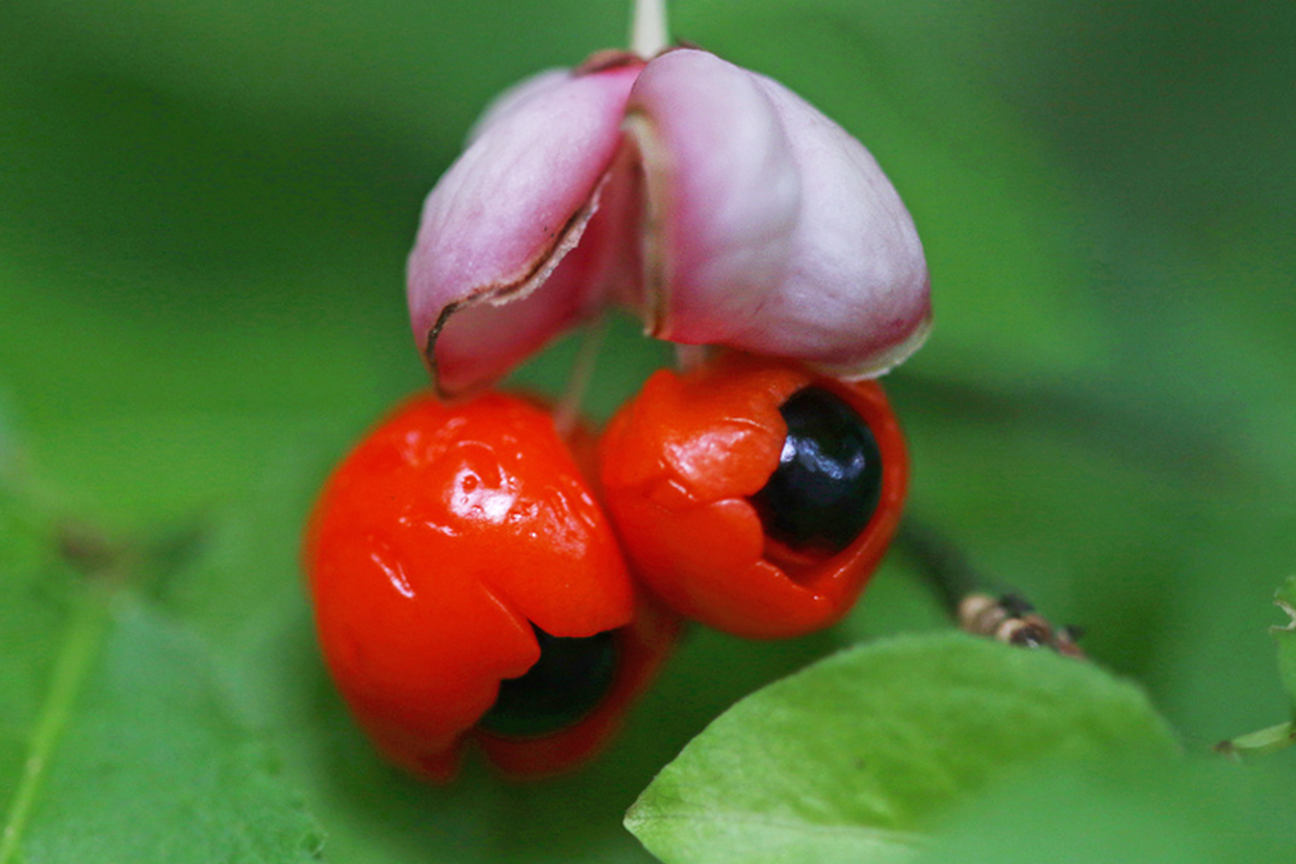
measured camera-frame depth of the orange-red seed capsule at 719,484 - 0.04 metres
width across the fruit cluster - 0.01 metres
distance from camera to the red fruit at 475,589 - 0.04 metres
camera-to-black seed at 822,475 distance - 0.04 metres
